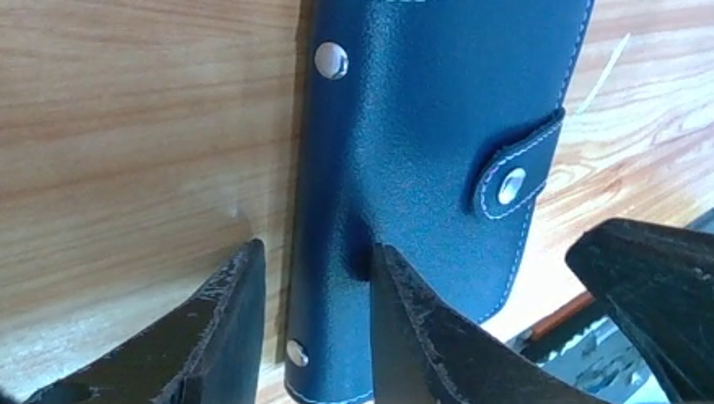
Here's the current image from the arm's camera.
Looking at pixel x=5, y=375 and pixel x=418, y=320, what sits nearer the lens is pixel x=418, y=320.
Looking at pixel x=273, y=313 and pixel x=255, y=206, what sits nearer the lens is pixel x=255, y=206.
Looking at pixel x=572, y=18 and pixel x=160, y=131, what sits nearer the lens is pixel x=160, y=131.
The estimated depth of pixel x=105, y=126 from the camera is 11 centimetres.
